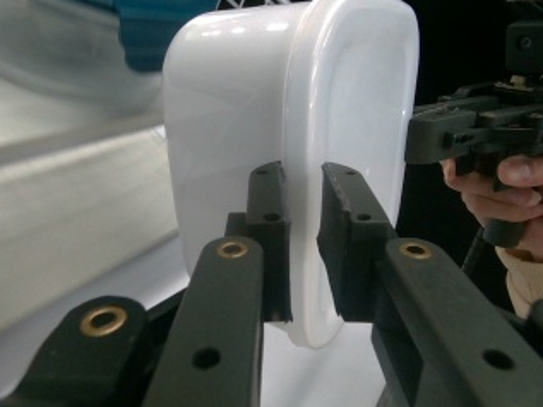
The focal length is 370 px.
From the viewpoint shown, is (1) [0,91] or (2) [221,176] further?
(1) [0,91]

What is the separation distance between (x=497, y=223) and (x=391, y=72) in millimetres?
161

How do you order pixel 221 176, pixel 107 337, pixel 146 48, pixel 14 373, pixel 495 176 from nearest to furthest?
pixel 107 337, pixel 221 176, pixel 146 48, pixel 495 176, pixel 14 373

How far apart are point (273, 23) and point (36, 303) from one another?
298mm

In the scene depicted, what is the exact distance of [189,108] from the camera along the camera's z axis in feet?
0.495

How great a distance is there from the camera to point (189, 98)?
0.491 feet

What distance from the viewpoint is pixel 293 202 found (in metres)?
0.119

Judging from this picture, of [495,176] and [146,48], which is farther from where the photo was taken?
[495,176]

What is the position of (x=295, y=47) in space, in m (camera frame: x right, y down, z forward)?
(0.007, -0.048, 0.114)

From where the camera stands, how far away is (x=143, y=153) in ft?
1.534

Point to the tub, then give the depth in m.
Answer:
(240,101), 0.132 m

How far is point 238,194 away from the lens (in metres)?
0.152

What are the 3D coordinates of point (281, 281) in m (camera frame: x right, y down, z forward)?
(0.002, 0.018, 0.084)

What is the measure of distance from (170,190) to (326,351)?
0.865 feet

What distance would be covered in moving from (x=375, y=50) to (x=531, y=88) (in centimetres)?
13.3

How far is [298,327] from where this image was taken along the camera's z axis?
13.4 cm

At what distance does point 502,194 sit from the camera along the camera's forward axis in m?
0.244

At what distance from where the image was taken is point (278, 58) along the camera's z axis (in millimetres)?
118
